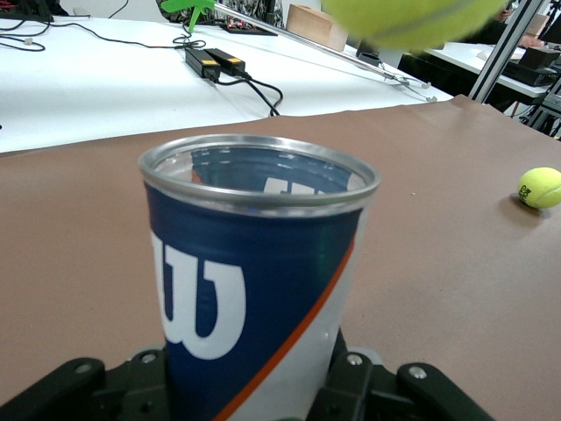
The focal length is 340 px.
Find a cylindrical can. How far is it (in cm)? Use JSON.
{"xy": [258, 217], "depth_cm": 8.3}
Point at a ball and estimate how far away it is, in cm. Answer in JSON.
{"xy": [540, 183], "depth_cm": 52.9}
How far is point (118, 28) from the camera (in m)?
0.884
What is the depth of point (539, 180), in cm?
53.2
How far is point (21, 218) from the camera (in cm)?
32.9
